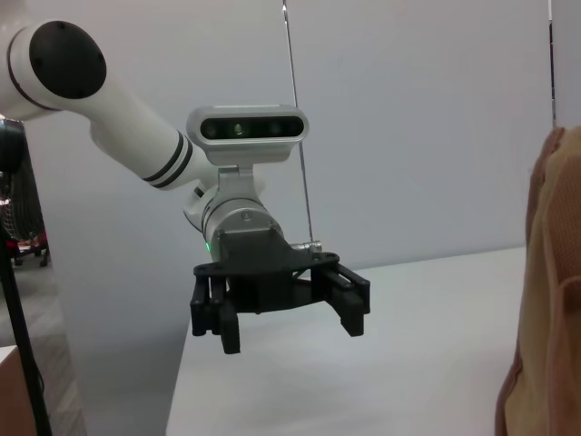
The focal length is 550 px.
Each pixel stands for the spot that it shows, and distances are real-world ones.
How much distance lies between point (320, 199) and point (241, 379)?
346 mm

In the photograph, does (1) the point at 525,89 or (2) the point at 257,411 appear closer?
(2) the point at 257,411

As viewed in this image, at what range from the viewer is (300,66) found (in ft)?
2.680

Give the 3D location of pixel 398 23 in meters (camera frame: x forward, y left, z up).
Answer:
(0.822, -0.152, 0.291)

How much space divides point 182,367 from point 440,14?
0.618m

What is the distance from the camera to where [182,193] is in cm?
82.9

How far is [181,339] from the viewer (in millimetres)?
876

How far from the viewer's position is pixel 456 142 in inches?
34.13

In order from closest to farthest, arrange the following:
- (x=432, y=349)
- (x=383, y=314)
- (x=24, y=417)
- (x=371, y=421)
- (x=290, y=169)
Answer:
1. (x=371, y=421)
2. (x=432, y=349)
3. (x=383, y=314)
4. (x=290, y=169)
5. (x=24, y=417)

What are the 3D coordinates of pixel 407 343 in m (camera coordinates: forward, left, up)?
(0.639, -0.128, -0.144)

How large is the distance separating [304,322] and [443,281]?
0.773ft

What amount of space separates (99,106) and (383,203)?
50.9 cm

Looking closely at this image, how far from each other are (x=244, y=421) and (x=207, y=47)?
52.4 cm

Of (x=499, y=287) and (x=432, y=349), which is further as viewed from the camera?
(x=499, y=287)

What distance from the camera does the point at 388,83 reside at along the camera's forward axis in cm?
83.7

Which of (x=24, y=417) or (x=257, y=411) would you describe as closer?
(x=257, y=411)

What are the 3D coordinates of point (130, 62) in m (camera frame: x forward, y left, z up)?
(0.788, 0.236, 0.223)

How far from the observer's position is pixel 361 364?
1.977 ft

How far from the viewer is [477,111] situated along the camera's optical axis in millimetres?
861

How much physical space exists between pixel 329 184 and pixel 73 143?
38.1 cm

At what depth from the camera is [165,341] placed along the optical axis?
87.3 cm

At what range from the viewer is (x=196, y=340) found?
70.6 centimetres

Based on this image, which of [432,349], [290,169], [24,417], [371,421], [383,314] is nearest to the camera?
[371,421]
